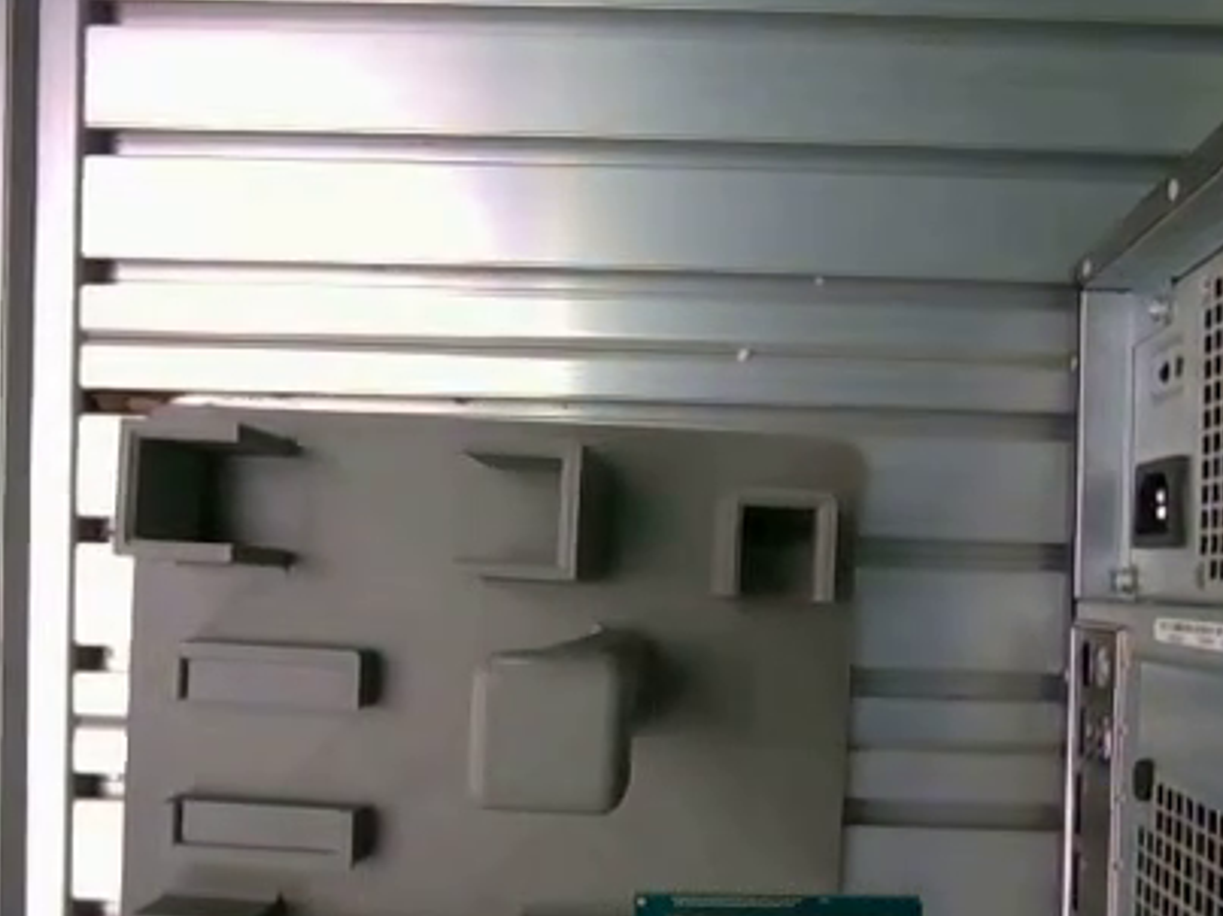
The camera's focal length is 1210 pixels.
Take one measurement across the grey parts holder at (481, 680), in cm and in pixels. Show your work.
Actual size: about 21.7 cm
Opposite edges: (132, 742), (845, 769)
Size in pixels = sqrt((845 - 132)^2 + (769 - 742)^2) = 714 px
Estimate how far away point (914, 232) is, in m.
0.364
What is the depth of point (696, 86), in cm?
36.4
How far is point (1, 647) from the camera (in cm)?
37.3
